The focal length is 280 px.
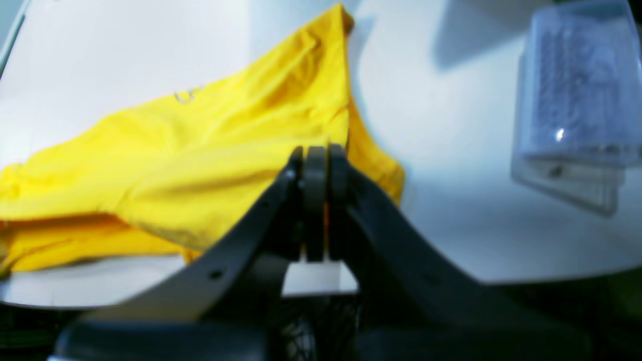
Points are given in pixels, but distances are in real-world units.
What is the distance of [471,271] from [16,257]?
587 millimetres

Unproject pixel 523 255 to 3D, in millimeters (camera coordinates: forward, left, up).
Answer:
(215, -159, -59)

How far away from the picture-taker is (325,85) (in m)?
0.305

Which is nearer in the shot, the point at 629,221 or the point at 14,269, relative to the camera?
the point at 629,221

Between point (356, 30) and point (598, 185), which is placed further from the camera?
point (356, 30)

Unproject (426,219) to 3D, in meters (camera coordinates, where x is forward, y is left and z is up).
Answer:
(0.243, -0.093, -0.034)

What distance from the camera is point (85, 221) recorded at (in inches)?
13.75

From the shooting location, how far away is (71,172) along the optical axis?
1.277 ft

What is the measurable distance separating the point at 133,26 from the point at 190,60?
16.3 cm

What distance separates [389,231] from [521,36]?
28.8cm

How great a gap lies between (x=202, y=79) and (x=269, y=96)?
0.121m

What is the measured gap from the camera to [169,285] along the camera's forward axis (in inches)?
2.23

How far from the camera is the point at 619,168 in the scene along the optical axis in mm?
209

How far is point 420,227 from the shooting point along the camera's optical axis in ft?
0.799

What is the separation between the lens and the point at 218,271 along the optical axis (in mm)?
61

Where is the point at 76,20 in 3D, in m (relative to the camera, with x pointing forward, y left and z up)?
(0.510, 0.462, 0.303)

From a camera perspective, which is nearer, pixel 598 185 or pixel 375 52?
pixel 598 185

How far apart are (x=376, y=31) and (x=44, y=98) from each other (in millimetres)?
583

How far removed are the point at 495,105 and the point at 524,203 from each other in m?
0.091

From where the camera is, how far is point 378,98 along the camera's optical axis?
0.284 m

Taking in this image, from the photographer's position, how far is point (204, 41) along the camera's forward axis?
38.6cm
